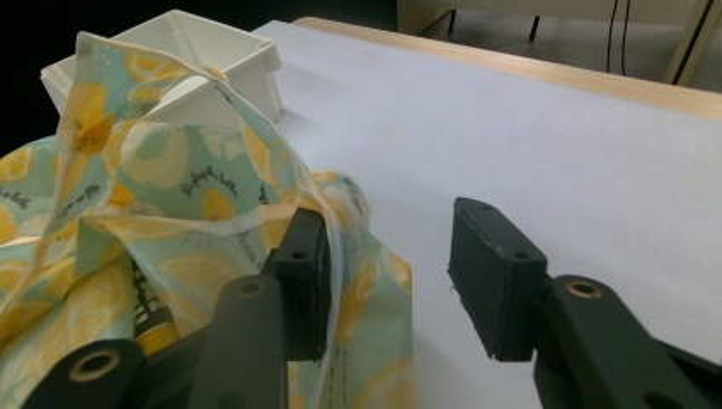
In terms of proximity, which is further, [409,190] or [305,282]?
[409,190]

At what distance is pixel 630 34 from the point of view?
1.295m

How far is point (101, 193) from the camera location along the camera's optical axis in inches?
6.27

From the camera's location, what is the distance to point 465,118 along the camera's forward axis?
0.340 meters

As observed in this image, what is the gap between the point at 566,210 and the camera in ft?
0.819

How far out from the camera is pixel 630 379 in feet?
0.157

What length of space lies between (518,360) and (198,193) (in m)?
0.139

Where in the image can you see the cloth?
(169, 171)

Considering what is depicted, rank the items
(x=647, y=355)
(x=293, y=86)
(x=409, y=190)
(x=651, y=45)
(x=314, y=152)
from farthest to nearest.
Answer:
1. (x=651, y=45)
2. (x=293, y=86)
3. (x=314, y=152)
4. (x=409, y=190)
5. (x=647, y=355)

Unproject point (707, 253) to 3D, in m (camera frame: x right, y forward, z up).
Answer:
(0.198, 0.210, -0.028)

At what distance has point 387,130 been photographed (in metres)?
0.354

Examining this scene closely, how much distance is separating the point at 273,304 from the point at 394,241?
0.672 ft

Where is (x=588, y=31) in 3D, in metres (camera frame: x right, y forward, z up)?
(0.969, 1.560, 0.733)

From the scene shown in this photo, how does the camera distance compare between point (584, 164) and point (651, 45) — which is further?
point (651, 45)

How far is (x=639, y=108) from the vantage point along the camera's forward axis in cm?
29.8

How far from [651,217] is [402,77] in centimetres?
27.1

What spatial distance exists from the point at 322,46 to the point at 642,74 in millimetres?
1328

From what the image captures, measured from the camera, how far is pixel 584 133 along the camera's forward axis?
29.3cm
